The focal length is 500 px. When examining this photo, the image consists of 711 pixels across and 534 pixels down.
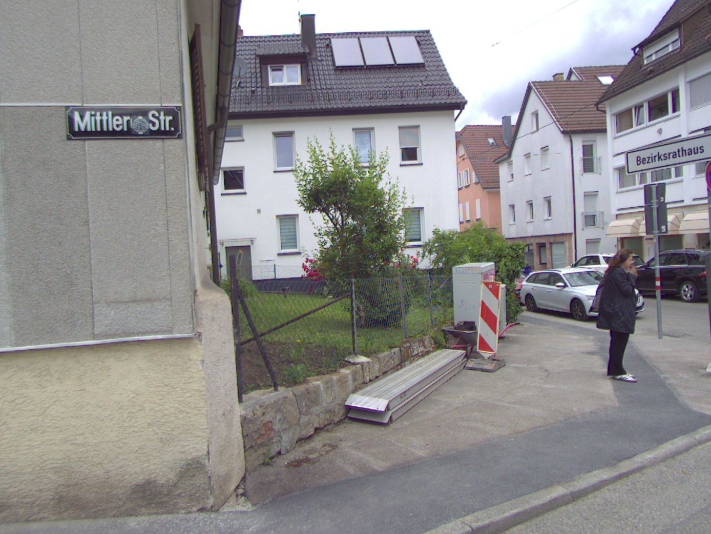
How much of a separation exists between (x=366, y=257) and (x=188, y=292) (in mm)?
4991

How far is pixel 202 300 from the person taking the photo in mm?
3103

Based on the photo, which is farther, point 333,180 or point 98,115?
point 333,180

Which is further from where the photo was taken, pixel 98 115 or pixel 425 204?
pixel 425 204

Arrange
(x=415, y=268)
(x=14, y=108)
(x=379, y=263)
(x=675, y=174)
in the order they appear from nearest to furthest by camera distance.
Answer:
1. (x=14, y=108)
2. (x=379, y=263)
3. (x=415, y=268)
4. (x=675, y=174)

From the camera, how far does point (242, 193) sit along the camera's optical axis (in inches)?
725

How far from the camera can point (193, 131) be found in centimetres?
414

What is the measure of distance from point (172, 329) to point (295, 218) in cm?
1628

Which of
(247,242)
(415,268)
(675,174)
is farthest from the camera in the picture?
(675,174)

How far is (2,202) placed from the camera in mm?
2491

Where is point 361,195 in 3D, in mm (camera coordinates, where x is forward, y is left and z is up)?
(7538, -81, 1027)

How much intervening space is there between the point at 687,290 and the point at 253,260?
15.3 meters

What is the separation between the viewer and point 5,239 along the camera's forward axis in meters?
2.52

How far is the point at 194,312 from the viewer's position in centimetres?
287

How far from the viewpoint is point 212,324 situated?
10.1 ft

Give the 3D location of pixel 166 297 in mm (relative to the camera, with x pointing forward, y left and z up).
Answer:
(2734, 1058, -166)

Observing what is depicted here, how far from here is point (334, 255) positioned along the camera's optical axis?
25.2 ft

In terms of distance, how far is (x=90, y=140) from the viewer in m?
2.65

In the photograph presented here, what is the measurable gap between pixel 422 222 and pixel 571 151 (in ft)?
59.7

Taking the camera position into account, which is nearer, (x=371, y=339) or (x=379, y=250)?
(x=371, y=339)

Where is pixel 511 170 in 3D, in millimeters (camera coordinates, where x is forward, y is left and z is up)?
(39238, -11700, 7045)

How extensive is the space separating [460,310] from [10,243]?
294 inches

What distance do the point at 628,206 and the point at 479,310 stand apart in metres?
22.8
